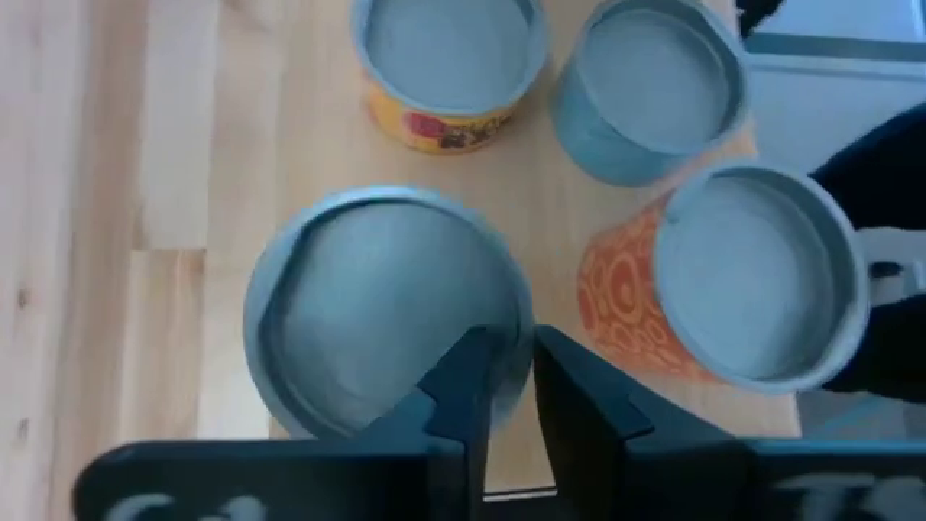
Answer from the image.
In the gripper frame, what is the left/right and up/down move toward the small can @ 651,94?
Move 53 millimetres right and 56 millimetres up.

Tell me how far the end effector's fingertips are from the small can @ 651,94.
106 millimetres in a straight line.

